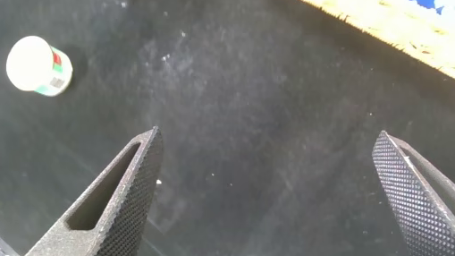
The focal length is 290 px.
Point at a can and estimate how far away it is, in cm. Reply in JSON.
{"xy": [38, 64], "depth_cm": 35.7}
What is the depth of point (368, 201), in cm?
29.6
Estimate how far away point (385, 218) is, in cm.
29.1
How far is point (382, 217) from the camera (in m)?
0.291
